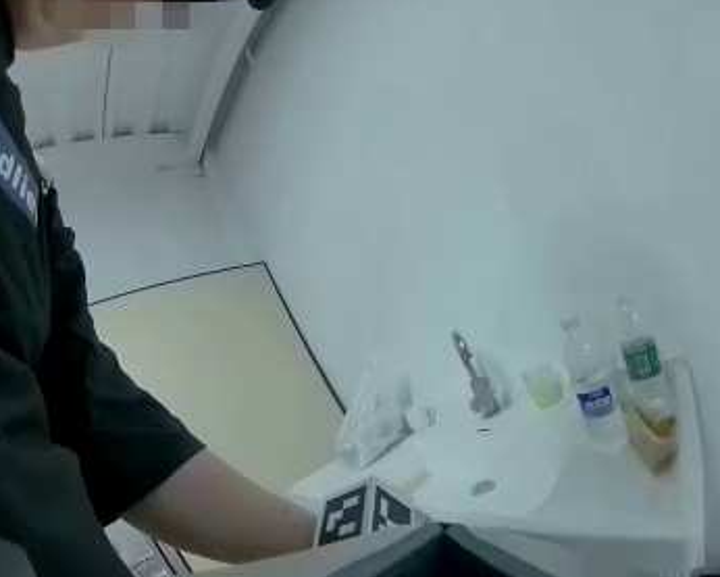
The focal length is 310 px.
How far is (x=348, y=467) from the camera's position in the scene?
0.889 meters

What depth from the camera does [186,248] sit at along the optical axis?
6.312 feet

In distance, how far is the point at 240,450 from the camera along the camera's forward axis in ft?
4.042

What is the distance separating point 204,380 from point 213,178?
146.0 cm

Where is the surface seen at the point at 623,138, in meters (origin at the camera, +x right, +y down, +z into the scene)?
(0.505, -0.350, 0.500)

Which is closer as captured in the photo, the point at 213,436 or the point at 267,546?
the point at 267,546

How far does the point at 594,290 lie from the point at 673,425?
14.41 inches

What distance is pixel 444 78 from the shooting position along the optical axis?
821mm

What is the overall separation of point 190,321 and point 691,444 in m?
1.743

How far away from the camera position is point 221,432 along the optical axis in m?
1.250

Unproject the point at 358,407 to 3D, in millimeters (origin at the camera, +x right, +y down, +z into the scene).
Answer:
(-16, 390, 1013)

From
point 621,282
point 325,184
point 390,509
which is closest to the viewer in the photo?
point 390,509

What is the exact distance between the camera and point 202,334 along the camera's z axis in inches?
57.70

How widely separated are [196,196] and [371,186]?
60.91 inches

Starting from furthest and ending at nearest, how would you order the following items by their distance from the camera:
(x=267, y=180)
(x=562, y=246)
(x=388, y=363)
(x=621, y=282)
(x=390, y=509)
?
(x=267, y=180) > (x=388, y=363) > (x=562, y=246) > (x=621, y=282) > (x=390, y=509)

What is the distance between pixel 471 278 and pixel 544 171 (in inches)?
13.24

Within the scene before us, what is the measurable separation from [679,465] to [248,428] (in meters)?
1.458

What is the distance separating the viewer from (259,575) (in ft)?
0.193

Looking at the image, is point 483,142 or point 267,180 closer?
point 483,142

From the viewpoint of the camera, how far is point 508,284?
0.755 m

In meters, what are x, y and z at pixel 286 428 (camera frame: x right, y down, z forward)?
(-0.359, 0.608, 1.364)

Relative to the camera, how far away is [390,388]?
1.078 meters

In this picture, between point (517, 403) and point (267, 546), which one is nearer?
point (267, 546)
